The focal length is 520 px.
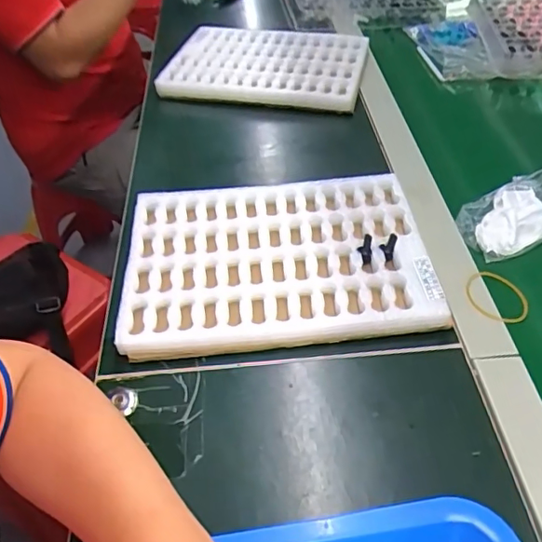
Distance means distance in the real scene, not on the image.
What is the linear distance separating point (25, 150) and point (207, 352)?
88.2cm

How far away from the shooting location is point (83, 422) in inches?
12.55

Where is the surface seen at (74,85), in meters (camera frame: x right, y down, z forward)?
(-0.372, -0.350, 0.982)

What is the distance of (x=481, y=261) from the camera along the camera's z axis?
0.50 metres

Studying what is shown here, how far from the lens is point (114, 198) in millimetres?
1036

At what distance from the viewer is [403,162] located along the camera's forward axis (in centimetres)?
69.1

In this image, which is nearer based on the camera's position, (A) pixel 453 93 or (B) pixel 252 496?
(B) pixel 252 496

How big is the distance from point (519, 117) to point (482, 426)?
54.4 cm

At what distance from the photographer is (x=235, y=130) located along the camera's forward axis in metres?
0.67

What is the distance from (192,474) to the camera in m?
0.36

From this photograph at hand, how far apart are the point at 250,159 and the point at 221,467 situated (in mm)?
366

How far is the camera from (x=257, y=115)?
0.69 meters

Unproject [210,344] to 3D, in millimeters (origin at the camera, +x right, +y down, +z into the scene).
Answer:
(-49, 59, 422)

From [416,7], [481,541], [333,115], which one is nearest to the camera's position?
[481,541]

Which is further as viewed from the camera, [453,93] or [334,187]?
[453,93]

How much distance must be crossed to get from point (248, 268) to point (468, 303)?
199mm

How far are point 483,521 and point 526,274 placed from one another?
0.33 m

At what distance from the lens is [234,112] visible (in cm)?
69.9

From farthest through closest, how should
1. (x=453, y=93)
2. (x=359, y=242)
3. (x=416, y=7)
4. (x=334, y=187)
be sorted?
(x=416, y=7)
(x=453, y=93)
(x=334, y=187)
(x=359, y=242)

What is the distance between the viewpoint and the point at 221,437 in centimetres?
38.3

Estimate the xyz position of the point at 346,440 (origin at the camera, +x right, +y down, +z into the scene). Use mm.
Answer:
(55, 123, 376)

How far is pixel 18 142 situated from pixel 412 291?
0.98 meters

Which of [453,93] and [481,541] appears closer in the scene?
[481,541]
